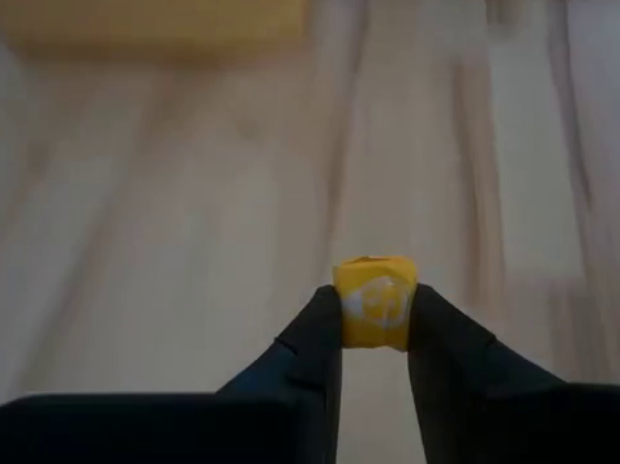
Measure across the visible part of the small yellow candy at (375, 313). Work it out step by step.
True size ≈ 2.1 cm
Endpoints: (375, 257), (375, 347)
Size in the image = 347 - 257 = 90 px
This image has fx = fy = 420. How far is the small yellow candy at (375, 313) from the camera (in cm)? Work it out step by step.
Depth = focal length · true size / size in the image = 420 · 2.1 / 90 = 9.8 cm
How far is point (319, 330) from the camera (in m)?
0.078
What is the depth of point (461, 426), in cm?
6.6
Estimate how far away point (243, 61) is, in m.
0.308
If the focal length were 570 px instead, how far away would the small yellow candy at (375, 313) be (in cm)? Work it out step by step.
Depth = focal length · true size / size in the image = 570 · 2.1 / 90 = 13.3 cm
